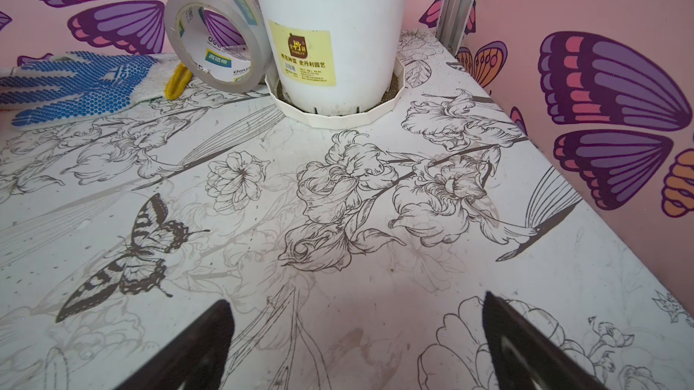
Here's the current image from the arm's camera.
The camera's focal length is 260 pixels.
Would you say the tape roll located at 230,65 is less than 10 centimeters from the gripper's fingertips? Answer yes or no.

no

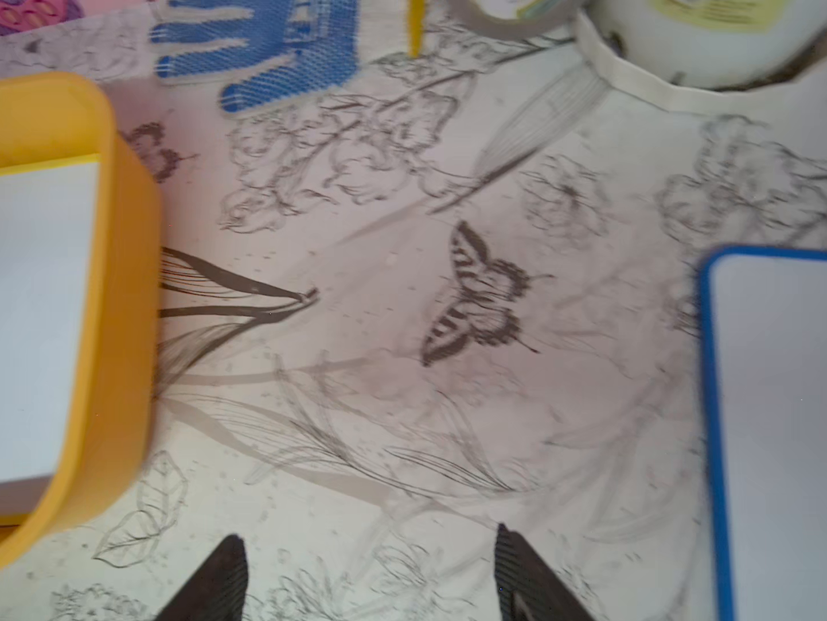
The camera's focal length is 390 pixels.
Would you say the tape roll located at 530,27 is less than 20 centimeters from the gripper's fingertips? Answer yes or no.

no

